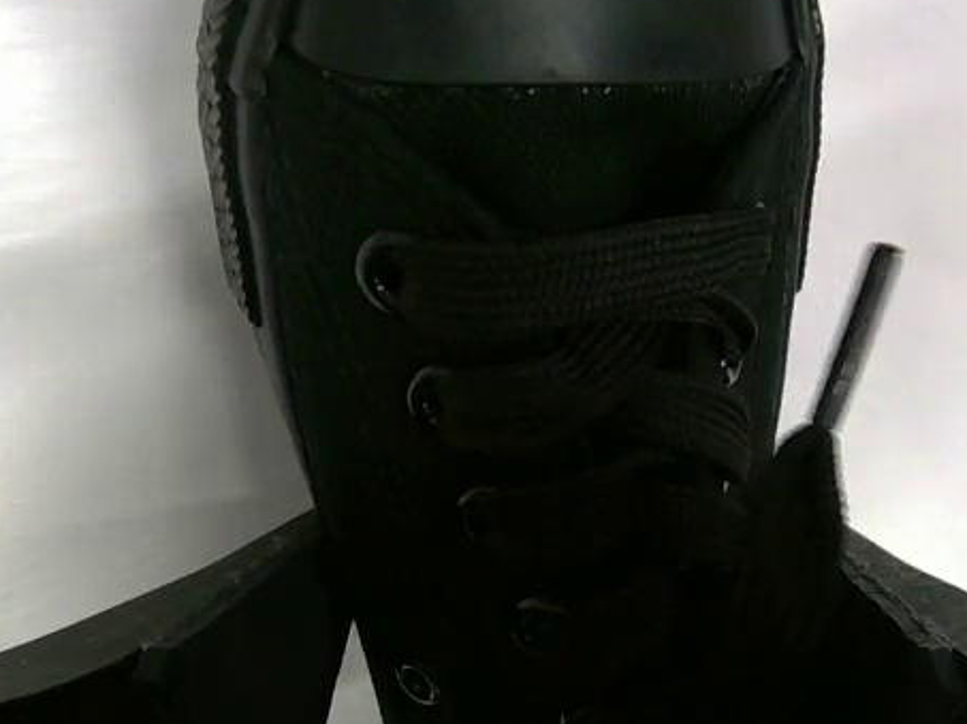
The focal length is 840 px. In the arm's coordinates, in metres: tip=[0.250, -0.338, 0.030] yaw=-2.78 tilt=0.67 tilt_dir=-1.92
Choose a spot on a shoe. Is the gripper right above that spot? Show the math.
Shoe: pixel (511, 133)
Spot straight below the gripper: (566, 515)
Error right in the image: about -0.023 m
Error up in the image: about 0.067 m
Image right, in the arm's axes = (cos(yaw), sin(yaw)) = (cos(-2.78), sin(-2.78)) = (-0.935, -0.354)
Image up, in the arm's axes = (-sin(yaw), cos(yaw)) = (0.354, -0.935)
Move = error right * image right + error up * image up = -0.023 * (-0.935, -0.354) + 0.067 * (0.354, -0.935) = (0.045, -0.055) m
Goal = tip + move = (0.250, -0.338) + (0.045, -0.055) = (0.295, -0.393) m
Distance to move = sqrt(0.045^2 + (-0.055)^2) = 0.071 m
Lined up (within 0.02 m)? 0.071 >= 0.02, so no
